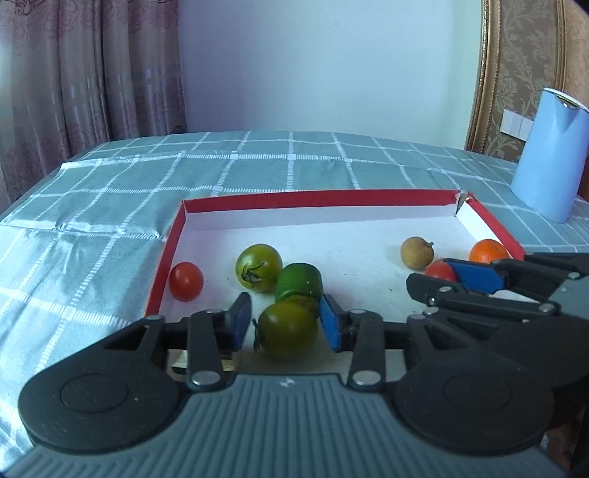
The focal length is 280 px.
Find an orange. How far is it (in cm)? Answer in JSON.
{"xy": [485, 251], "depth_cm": 20.0}
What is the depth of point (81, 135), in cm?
64.0
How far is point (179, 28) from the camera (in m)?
0.920
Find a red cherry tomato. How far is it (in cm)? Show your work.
Pixel: (187, 279)
Opposite edges: (186, 261), (186, 301)
Span in pixels = 301 - 261 = 40 px
Actual span ≈ 2.9 cm
Distance from the camera = focal length * actual span / span in pixels = 280 * 2.9 / 40 = 20.3 cm
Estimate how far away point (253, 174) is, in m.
0.378
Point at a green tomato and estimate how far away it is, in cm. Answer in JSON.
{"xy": [287, 331], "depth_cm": 14.1}
